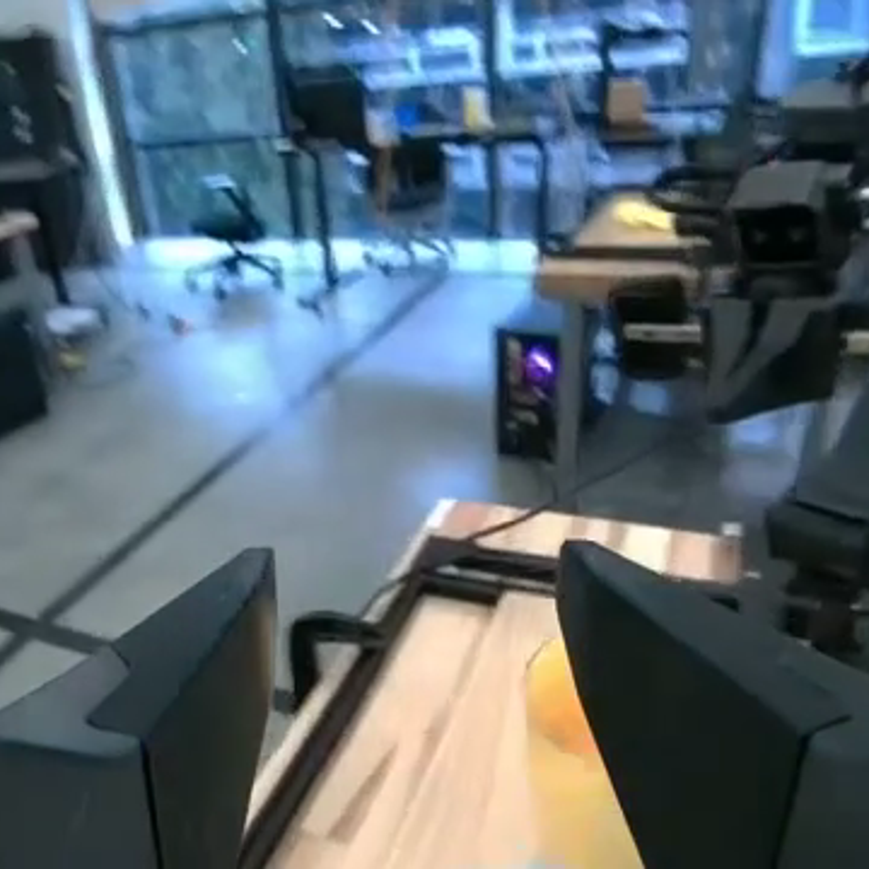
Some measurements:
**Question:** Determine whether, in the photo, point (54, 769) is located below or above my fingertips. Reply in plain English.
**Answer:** In the photo, point (54, 769) is below the fingertips.

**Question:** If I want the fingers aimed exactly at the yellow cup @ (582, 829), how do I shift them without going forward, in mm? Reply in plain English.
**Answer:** To aim the arm at the yellow cup @ (582, 829), jog it 87 mm to the right and 199 mm down.

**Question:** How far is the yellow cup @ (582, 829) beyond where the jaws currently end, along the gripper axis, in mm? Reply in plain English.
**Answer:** The gripper's remaining advance to be level with the yellow cup @ (582, 829) is 146 mm.

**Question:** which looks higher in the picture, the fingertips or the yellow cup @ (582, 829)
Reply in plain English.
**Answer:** In the picture, the fingertips appear higher than the yellow cup @ (582, 829).

